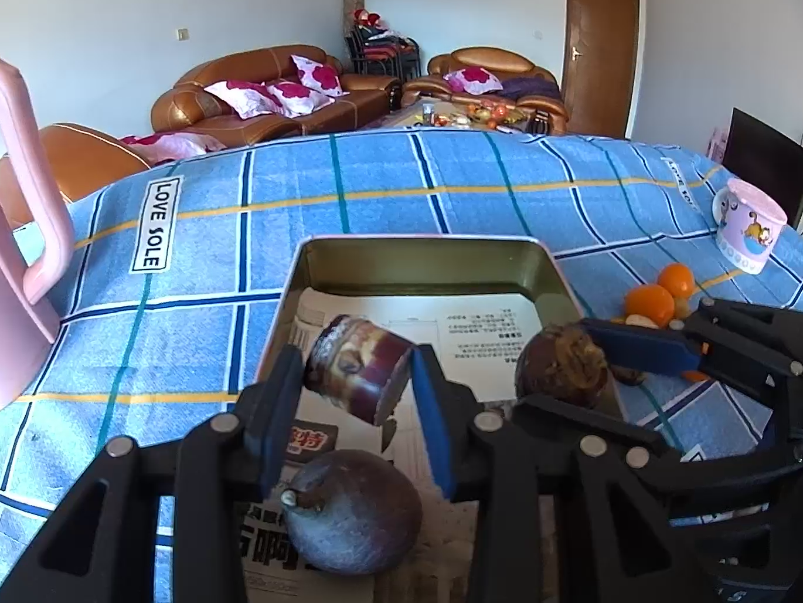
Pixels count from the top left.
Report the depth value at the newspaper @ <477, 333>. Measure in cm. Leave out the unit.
20.4
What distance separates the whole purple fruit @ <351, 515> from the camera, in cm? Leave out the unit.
8.9
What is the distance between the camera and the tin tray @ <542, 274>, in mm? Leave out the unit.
198
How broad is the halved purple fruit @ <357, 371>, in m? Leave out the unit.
0.034
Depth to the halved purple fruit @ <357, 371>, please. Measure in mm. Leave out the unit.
110
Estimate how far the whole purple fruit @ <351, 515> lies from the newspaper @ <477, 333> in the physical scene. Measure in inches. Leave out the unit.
5.5
